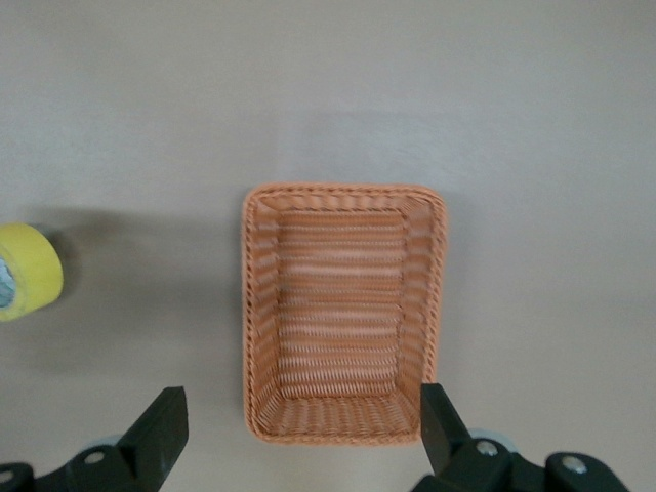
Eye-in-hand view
What is the true length of the basket, not its size in pixels? Reply in plain English. Answer: It's 0.338m long.
The basket — how wide is it in reality? Reply in plain English. Answer: 0.241m or so.
